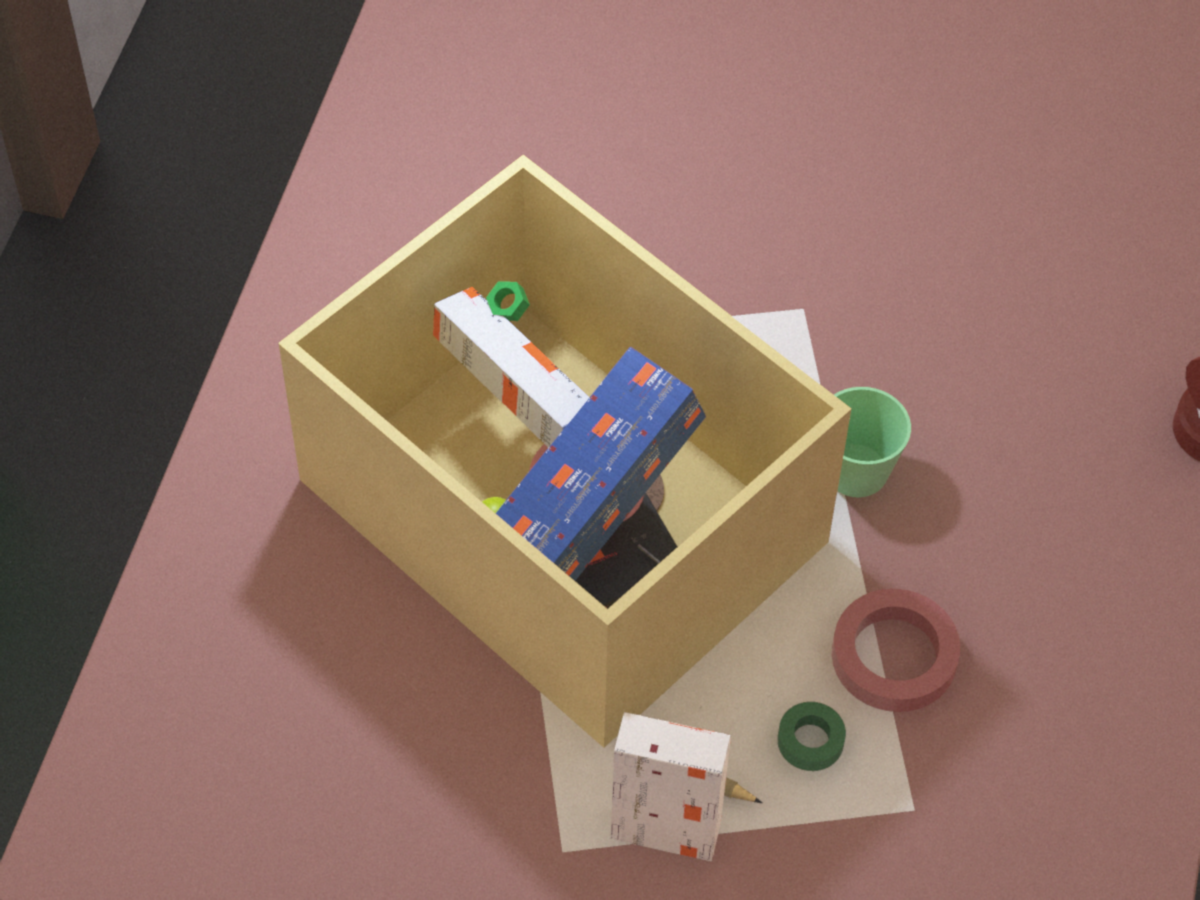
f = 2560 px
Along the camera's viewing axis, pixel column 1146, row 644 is 2.33 meters out.
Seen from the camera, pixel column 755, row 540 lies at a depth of 2.23 meters.
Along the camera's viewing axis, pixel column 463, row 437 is 2.44 meters out.
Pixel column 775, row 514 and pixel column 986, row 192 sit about 0.56 meters from each other.
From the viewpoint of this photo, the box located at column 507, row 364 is 2.28 meters away.
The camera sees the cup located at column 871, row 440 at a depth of 2.43 meters.
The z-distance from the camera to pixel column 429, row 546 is 2.27 meters.
